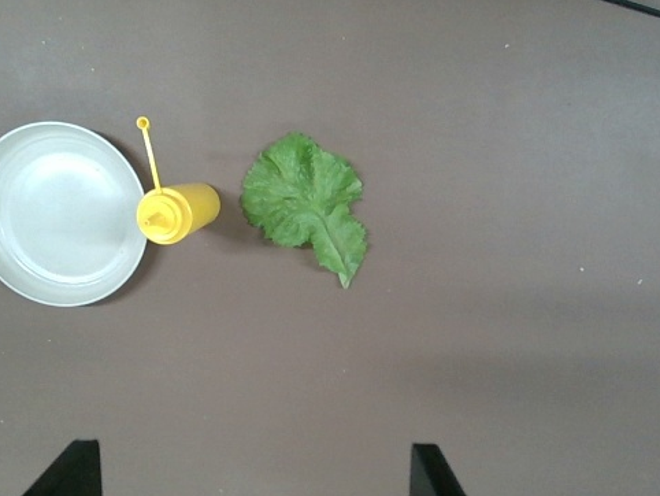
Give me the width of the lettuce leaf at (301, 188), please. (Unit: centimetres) about 14.2 cm
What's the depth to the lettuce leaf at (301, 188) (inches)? about 22.0 in
